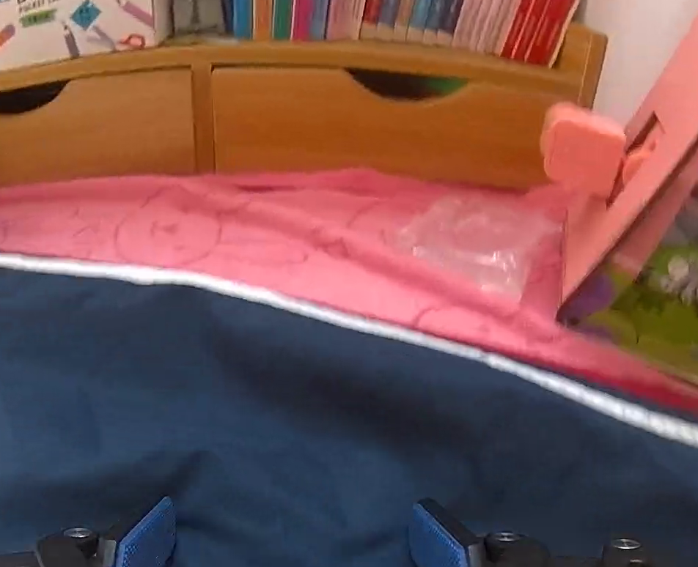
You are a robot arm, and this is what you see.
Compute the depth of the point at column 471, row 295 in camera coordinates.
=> 9.3in
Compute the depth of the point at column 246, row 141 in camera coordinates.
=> 11.9in
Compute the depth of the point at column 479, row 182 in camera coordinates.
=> 13.0in
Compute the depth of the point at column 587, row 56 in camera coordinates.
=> 12.2in
